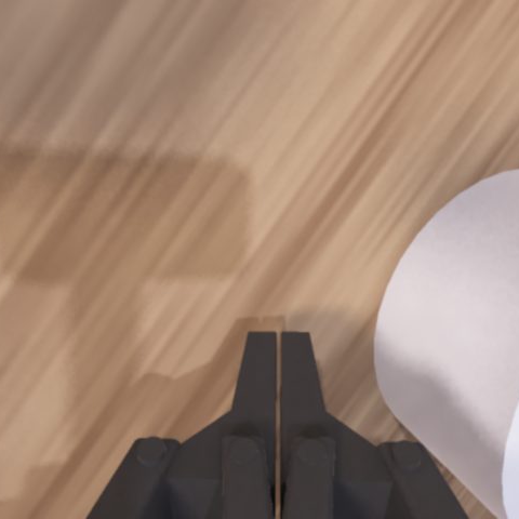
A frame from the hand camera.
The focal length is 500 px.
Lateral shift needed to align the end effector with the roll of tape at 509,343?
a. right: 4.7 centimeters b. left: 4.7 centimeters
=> a
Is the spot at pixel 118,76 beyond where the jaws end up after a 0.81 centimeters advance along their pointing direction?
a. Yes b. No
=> a
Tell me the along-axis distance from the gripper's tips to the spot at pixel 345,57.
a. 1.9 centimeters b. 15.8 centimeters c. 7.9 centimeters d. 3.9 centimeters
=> d
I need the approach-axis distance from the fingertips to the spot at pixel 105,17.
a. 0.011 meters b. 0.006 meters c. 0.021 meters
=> c
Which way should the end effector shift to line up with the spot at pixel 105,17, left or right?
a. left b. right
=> a
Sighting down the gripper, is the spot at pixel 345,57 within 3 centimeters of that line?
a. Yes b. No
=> b
